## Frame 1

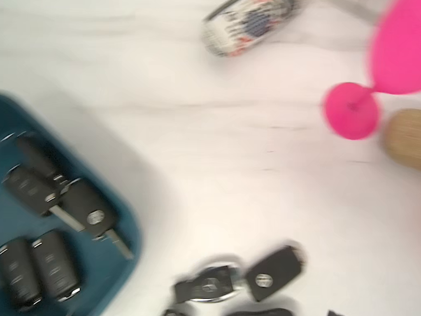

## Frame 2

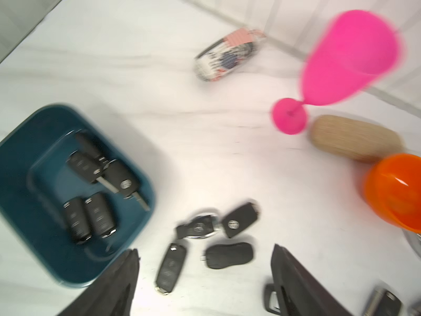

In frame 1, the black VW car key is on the left.
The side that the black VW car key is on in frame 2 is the left.
